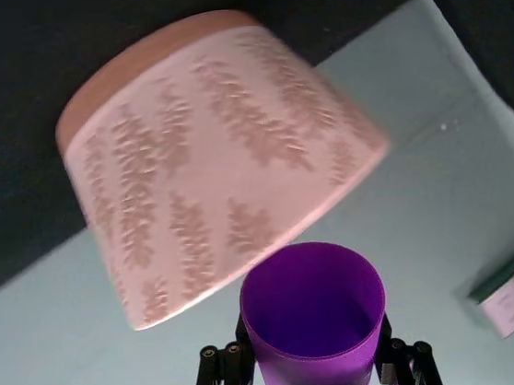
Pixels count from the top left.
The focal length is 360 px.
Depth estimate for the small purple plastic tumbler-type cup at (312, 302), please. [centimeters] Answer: 16.0 cm
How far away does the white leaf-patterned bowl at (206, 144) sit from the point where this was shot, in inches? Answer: 4.1 in
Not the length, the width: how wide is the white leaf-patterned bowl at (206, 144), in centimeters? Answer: 9.7 cm
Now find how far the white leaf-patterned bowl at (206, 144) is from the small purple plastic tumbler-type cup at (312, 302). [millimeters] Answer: 92 mm
